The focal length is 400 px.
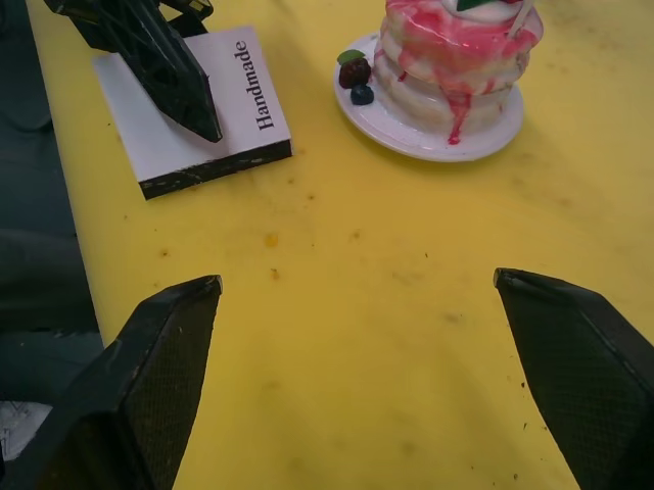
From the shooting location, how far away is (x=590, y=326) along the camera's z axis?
0.069 meters

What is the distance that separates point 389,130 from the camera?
229 mm

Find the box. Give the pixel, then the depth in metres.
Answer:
[237,106], 0.207 metres

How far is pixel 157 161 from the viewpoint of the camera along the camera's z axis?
0.650ft

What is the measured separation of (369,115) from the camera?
0.764 feet

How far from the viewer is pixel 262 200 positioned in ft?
0.695

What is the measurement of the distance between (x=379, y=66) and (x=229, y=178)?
4.24 inches

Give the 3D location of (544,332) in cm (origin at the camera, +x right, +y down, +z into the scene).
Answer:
(4.6, 1.9, 8.3)

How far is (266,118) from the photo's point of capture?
0.211 metres

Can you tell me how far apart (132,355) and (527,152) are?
252mm

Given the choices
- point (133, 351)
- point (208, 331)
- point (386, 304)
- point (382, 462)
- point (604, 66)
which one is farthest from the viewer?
point (604, 66)

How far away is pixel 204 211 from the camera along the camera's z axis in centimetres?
20.6

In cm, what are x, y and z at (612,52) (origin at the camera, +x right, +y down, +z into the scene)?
(22.4, -14.8, 30.3)

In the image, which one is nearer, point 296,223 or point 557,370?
point 557,370

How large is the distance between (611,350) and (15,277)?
1.366ft

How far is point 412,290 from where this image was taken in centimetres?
19.4

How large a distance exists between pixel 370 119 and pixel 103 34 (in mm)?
144
